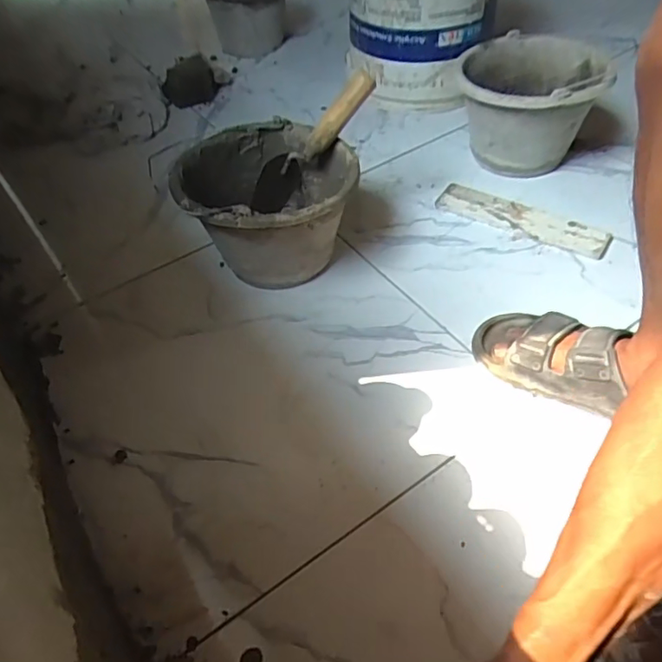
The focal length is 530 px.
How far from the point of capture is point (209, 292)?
771 mm

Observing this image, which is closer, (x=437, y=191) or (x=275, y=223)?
(x=275, y=223)

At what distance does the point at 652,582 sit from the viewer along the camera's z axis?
30.9 cm

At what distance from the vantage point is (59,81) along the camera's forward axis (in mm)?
1301

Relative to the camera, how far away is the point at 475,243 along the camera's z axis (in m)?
0.82

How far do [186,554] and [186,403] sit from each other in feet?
0.61

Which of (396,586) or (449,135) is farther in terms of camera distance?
(449,135)

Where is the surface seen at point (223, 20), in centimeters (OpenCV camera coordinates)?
(-24.5, -71.1, 122.2)

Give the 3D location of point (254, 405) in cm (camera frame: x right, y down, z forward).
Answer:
(-9.5, 9.3, 65.9)

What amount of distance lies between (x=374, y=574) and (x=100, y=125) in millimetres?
963

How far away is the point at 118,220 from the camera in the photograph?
2.958ft

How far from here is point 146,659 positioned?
0.48 m

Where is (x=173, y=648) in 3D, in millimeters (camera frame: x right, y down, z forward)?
(-144, 291, 490)

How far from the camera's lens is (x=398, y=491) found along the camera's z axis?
569 mm

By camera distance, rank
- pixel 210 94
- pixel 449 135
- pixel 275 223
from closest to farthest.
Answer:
pixel 275 223, pixel 449 135, pixel 210 94

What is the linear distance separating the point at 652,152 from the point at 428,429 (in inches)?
14.22

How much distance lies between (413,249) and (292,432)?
0.35 m

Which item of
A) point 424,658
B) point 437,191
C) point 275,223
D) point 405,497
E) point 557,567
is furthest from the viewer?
point 437,191

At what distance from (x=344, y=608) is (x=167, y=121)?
999 millimetres

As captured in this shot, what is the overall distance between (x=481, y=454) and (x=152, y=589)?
36.7 centimetres

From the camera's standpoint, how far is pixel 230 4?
3.841 ft

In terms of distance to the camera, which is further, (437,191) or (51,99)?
(51,99)

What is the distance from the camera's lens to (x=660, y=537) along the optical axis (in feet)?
1.01
